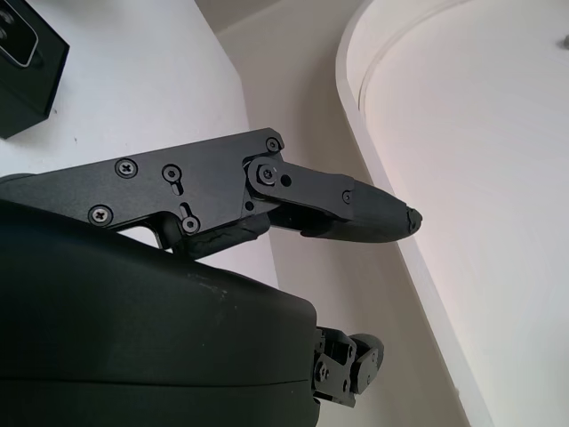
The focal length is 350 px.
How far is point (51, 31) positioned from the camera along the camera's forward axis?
0.25 meters

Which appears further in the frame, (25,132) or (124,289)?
(25,132)

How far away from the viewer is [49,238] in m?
0.05

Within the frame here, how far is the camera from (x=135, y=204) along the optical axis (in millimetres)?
69

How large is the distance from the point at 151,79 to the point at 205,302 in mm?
479

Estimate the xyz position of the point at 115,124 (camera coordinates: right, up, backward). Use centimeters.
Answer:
(-18.6, 9.4, -36.4)

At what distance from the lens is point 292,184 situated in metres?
0.09

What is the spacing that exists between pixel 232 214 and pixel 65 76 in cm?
33.6

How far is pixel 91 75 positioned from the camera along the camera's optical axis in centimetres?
35.4

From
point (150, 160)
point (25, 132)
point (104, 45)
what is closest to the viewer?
point (150, 160)

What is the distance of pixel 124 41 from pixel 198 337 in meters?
0.48

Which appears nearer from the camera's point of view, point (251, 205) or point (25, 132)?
point (251, 205)

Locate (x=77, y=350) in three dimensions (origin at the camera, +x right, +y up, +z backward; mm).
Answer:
(-31, -20, -50)

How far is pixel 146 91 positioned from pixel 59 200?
436 millimetres

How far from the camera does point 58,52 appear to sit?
259 mm

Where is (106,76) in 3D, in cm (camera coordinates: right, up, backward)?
(-20.1, 14.9, -37.5)

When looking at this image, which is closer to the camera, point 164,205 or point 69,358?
point 69,358

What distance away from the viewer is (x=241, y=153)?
3.33 inches

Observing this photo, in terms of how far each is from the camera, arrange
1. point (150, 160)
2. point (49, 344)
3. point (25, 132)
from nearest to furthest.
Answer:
point (49, 344), point (150, 160), point (25, 132)

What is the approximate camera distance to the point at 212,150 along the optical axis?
8.0 cm

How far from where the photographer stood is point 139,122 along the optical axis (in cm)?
40.7

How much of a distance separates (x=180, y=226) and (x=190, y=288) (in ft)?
0.06
